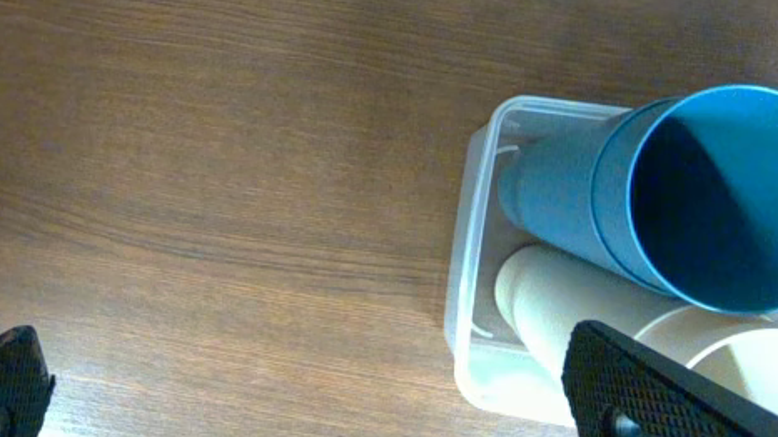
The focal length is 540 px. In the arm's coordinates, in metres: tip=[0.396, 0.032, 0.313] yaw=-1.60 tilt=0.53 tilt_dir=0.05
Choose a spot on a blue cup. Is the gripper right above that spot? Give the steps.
Blue cup: pixel (687, 194)
Going straight down, the gripper lands at: (327, 236)
Offset right in the image ≈ 0.196 m
Offset up in the image ≈ 0.034 m
Image right, in the arm's axes = (cos(yaw), sin(yaw)) = (cos(-1.60), sin(-1.60)) = (-0.029, -1.000)
Image up, in the arm's axes = (-sin(yaw), cos(yaw)) = (1.000, -0.029)
Move = offset right * image right + offset up * image up = 0.196 * (-0.029, -1.000) + 0.034 * (1.000, -0.029) = (0.028, -0.197) m
New position = tip + move = (0.396, 0.032) + (0.028, -0.197) = (0.424, -0.165) m
Distance to move = sqrt(0.028^2 + (-0.197)^2) = 0.199 m
Lined up (within 0.02 m)? 0.199 >= 0.02, so no
